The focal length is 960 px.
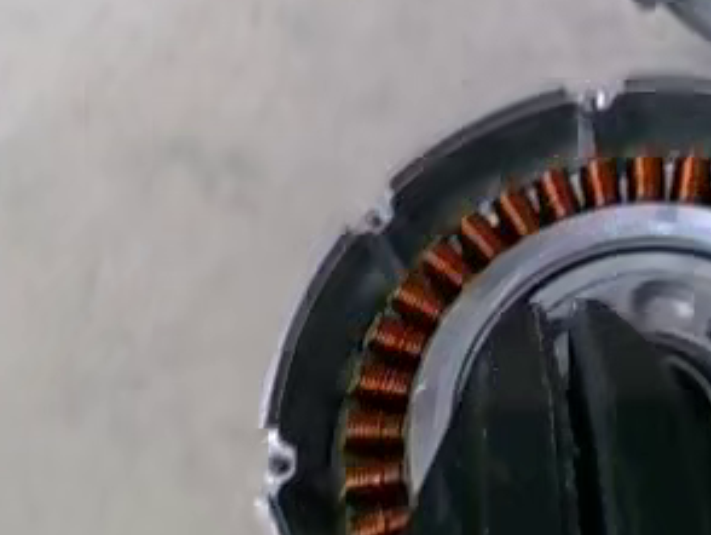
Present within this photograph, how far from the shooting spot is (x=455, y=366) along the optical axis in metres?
0.119

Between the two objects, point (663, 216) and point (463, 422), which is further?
point (663, 216)

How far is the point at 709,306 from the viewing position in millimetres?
114

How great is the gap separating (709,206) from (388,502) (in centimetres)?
5.4

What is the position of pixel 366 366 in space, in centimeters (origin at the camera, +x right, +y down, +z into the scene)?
(0.2, 1.2, 12.3)

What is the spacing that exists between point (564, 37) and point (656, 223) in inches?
2.32

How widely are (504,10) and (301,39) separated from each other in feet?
0.128

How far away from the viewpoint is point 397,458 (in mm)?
118

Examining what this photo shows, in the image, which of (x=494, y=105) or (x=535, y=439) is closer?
(x=535, y=439)

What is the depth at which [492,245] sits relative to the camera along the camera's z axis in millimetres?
126

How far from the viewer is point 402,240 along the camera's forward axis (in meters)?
0.128

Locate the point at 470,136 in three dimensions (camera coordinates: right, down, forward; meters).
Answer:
(0.016, -0.018, 0.127)

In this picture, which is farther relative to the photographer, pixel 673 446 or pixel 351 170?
pixel 351 170

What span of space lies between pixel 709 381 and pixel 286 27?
0.111m

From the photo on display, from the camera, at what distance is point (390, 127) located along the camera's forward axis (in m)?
0.167

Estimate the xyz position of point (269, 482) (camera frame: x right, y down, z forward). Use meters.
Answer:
(-0.009, 0.024, 0.113)

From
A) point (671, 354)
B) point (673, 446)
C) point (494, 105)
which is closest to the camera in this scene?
point (673, 446)

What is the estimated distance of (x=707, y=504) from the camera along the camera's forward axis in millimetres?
68

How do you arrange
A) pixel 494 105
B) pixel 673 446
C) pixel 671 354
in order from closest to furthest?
pixel 673 446 < pixel 671 354 < pixel 494 105

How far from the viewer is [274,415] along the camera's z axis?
0.382ft

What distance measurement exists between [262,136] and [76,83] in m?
0.044

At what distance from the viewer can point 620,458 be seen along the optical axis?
0.071 m

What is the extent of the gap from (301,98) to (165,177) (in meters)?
0.028
